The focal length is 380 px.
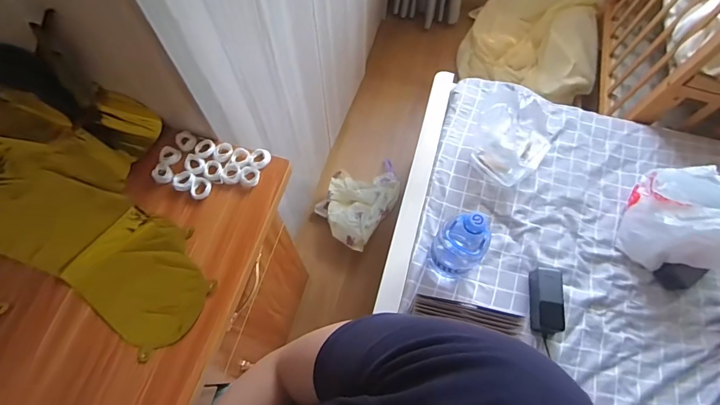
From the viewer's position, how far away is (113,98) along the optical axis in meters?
0.622

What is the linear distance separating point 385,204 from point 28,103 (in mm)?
939

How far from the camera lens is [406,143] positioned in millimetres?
1450

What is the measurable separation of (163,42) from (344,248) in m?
0.985

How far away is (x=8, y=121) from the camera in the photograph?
60.6cm

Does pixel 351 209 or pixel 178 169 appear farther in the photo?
pixel 351 209

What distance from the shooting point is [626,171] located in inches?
37.43

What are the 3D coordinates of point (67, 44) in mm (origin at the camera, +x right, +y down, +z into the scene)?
(-354, -191, 458)

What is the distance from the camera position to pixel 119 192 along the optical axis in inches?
21.47

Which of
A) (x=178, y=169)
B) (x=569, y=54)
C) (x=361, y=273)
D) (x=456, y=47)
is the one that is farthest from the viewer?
(x=456, y=47)

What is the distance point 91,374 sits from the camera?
45.2 cm

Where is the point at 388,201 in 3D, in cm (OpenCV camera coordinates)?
(9.9, -0.3, 130.3)

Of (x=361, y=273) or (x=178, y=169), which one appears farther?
(x=361, y=273)

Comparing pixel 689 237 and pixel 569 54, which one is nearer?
pixel 689 237

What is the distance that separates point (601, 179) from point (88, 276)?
1063 millimetres

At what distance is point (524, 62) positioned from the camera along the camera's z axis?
1.561 m

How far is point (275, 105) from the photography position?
794mm

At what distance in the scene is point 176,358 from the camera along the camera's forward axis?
45.8 centimetres

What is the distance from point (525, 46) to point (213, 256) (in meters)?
1.540

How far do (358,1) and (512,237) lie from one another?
818mm

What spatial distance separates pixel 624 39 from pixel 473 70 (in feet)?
1.727

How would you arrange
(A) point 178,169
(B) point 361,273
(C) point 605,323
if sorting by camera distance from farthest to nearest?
(B) point 361,273 → (C) point 605,323 → (A) point 178,169

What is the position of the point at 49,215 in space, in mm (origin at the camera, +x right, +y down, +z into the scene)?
(-424, 17, 516)
